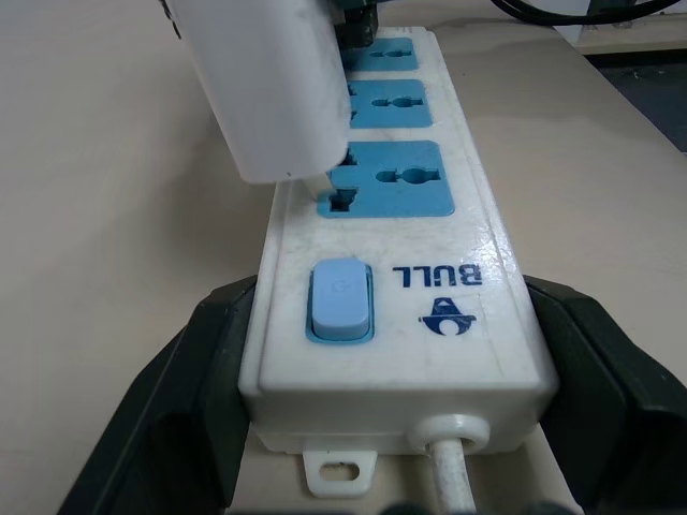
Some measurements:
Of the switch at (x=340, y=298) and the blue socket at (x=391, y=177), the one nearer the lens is the switch.
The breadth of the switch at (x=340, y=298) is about 1.2 cm.
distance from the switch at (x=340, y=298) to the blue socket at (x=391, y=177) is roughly 4.7 cm
